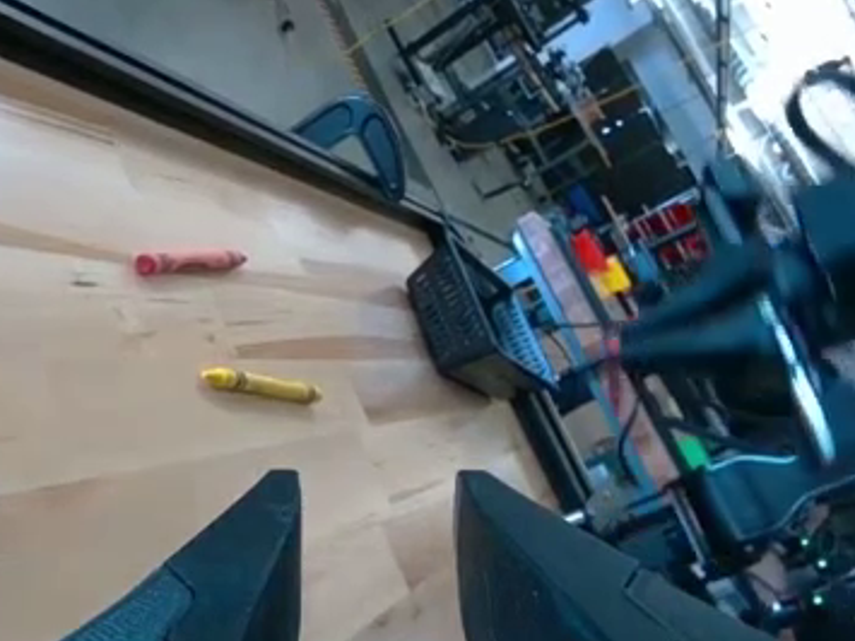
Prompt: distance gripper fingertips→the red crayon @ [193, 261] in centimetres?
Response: 28.0 cm.

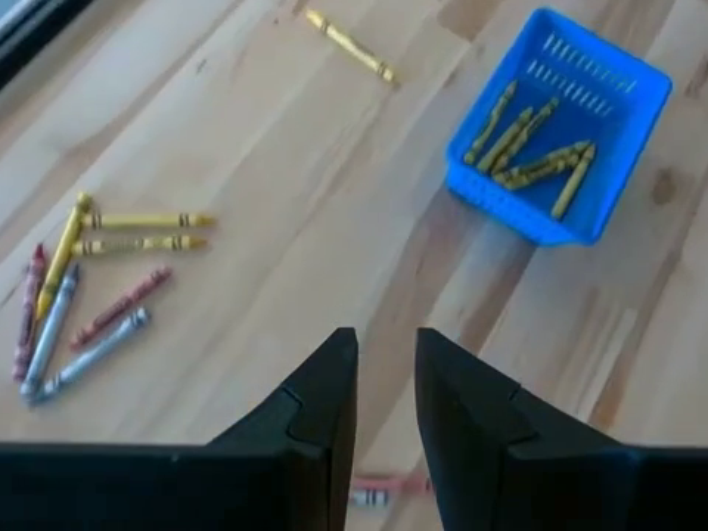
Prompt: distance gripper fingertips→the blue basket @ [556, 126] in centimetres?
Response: 35.1 cm.

